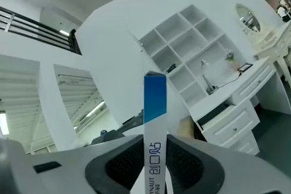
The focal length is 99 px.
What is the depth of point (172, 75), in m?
1.233
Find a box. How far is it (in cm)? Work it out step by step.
Position in the image: (155, 130)
Endpoints: (143, 136), (166, 136)
Apparent size = 166 - 143 = 23 px
True size ~ 2.2 cm
Distance = focal length * true size / apparent size = 99 * 2.2 / 23 = 9.5 cm
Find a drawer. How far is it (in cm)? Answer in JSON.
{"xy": [230, 114], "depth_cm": 51.9}
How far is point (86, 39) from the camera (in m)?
1.821
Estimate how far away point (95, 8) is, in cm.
299.9
